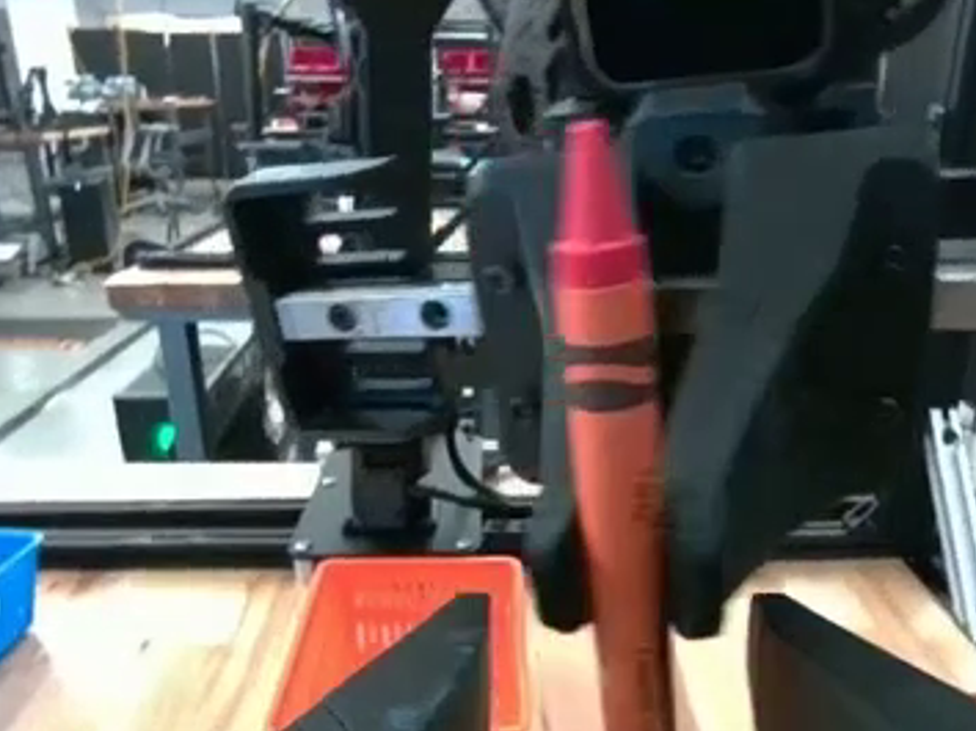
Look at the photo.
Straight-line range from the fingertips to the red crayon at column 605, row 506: 25mm.
